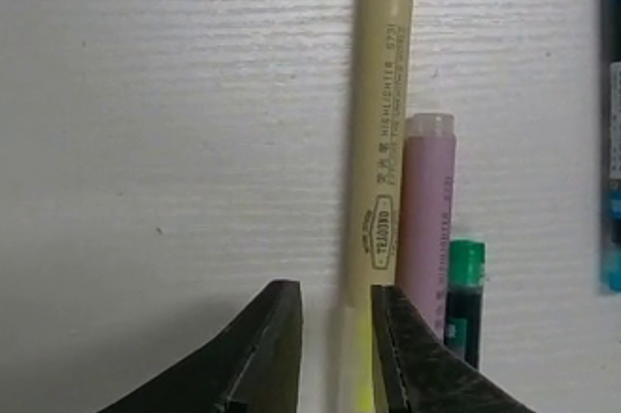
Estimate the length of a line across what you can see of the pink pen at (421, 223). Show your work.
True size ≈ 1.2 cm
Endpoints: (401, 222), (450, 225)
Apparent size = √((450 − 401)² + (225 − 222)²) = 49 px
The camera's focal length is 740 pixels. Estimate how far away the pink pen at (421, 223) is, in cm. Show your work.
Distance = focal length × true size / apparent size = 740 × 1.2 / 49 = 18.1 cm
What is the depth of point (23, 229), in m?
0.16
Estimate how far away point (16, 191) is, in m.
0.16
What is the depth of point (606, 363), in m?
0.20
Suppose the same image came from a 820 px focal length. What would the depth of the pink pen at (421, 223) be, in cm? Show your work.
Distance = focal length × true size / apparent size = 820 × 1.2 / 49 = 20.1 cm
